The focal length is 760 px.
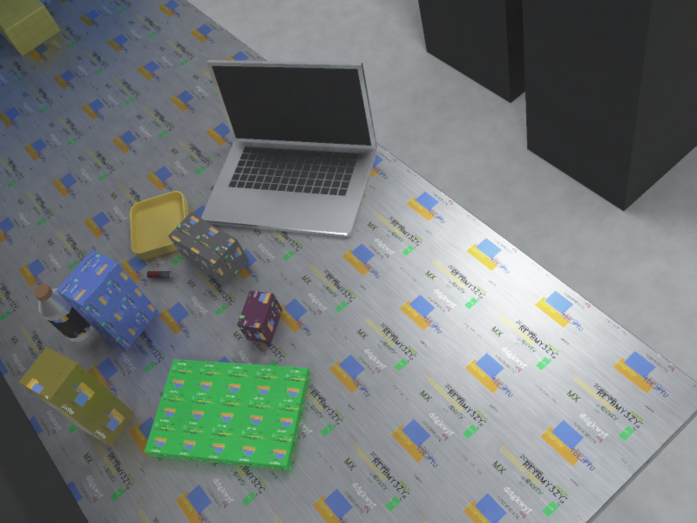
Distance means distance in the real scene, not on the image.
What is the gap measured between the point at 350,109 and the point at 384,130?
3.858 ft

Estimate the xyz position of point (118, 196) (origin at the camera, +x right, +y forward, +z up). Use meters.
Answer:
(-0.511, 1.689, 0.144)

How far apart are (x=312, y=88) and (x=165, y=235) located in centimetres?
43.2

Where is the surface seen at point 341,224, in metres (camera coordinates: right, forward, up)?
(-0.013, 1.496, 0.073)

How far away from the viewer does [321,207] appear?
1532mm

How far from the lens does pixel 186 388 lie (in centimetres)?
135.5

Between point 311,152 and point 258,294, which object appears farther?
point 311,152

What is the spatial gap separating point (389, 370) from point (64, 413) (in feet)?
1.782

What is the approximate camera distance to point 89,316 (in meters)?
1.371

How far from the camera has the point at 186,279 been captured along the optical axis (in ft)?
4.984

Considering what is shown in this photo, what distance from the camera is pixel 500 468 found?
1.182 m

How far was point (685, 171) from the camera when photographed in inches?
91.55

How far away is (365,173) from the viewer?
155.6 cm

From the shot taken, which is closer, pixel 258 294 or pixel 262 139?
pixel 258 294

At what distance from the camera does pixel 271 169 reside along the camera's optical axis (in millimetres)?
1616

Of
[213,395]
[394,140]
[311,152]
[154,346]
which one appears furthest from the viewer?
[394,140]

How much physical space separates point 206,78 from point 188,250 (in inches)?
22.20
